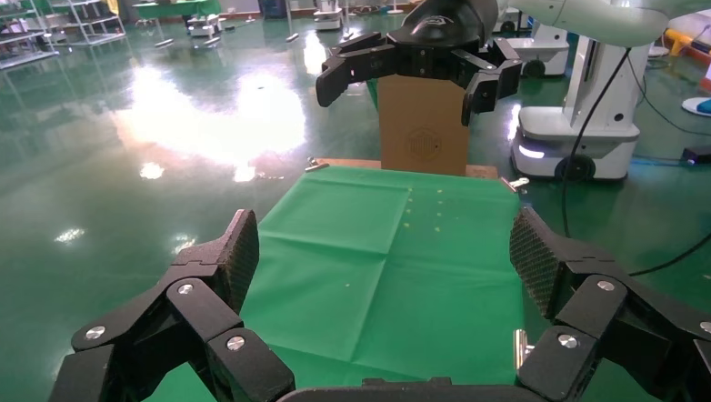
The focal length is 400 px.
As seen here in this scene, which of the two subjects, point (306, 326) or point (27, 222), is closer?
point (306, 326)

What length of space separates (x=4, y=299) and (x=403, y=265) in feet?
5.91

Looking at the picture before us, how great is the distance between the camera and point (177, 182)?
236.4cm

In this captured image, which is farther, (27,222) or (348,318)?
(27,222)

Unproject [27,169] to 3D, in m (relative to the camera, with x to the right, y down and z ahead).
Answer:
(-2.092, -0.200, 2.514)

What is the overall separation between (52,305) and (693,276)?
2509 mm

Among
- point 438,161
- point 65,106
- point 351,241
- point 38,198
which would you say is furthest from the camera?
point 65,106

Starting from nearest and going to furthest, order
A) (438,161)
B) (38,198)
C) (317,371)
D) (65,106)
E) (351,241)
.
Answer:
1. (317,371)
2. (351,241)
3. (438,161)
4. (38,198)
5. (65,106)

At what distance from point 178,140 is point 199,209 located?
3.033 ft

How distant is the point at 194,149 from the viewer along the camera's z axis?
8.813 feet

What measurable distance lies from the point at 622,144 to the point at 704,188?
51.8 centimetres

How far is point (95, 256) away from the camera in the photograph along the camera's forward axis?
6.039 ft

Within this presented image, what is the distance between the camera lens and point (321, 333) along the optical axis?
65.2cm

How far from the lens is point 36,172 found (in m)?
2.48

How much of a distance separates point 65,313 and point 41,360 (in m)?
0.21

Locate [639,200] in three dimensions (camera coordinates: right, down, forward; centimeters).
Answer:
(135.0, -0.2, 185.5)

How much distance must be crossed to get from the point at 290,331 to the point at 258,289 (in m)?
0.12

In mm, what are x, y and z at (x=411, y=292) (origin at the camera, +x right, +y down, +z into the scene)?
(100, 165, 712)

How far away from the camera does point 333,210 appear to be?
92.6 centimetres

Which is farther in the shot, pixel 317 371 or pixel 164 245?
pixel 164 245

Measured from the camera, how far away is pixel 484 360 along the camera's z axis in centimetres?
59.8

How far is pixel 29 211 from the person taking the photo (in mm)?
2143

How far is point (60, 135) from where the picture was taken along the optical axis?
2904 mm
